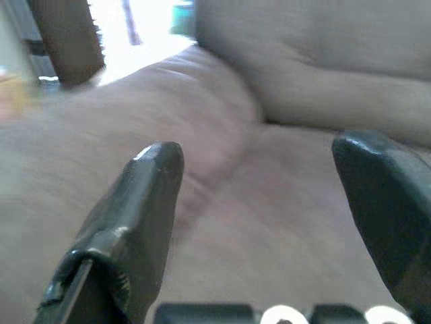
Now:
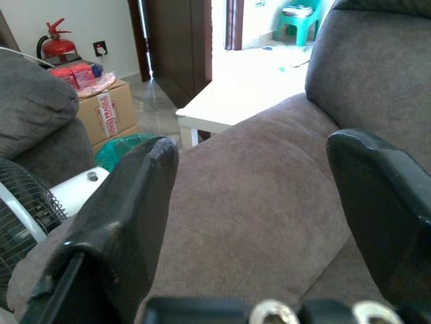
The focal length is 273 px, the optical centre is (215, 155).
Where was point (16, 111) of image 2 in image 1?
out of view
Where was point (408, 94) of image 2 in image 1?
[254, 12]
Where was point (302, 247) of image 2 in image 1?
[190, 139]
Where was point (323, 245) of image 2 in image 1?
[212, 140]
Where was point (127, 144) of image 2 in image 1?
hidden
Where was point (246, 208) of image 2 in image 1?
[129, 111]
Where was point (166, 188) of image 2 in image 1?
on the gripper
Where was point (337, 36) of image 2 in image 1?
out of view
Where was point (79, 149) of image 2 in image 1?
out of view
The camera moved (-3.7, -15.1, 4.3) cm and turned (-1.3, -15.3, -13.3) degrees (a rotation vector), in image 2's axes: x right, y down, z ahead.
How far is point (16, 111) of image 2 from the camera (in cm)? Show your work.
In image 1: out of view, so can't triangulate
Depth by eye ≈ 59.2 cm
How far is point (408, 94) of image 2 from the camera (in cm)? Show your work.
In image 1: (254, 12)
Lens distortion: small
Corrected for the turn = (254, 12) rotated by (1.3, 15.3, 13.3) degrees = (371, 13)
Shift in y = 13 - 94 = -81 px
Pixels from centre = 13 - 155 = -142 px
Depth = (focal length × move down - pixels from centre × move ahead) / shift = (273 × (-15.1) - (-142) × 4.3) / (-81) = (-4122.3 - (-610.6)) / (-81) = -3511.7 / (-81) = 43.4 cm
